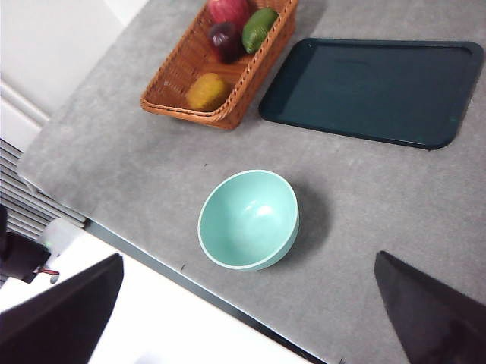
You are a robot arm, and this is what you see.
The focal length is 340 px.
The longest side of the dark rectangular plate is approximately 27 cm.
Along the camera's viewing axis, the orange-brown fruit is 52 cm out.
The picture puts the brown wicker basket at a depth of 61 cm.
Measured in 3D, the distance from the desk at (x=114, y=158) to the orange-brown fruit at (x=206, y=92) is 23 cm.
